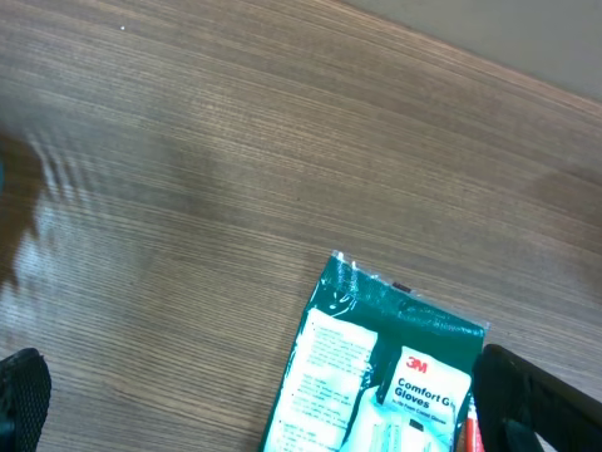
Give the horizontal offset in the image from the fingertips to the green package at x=374, y=393.
=> Maybe 7.8 centimeters right.
Approach-axis distance from fingertips to the green package at x=374, y=393, please.
=> Still 13.1 centimeters.
in gripper frame, up/down to the green package at x=374, y=393?
=> Jog 15.5 centimeters down.
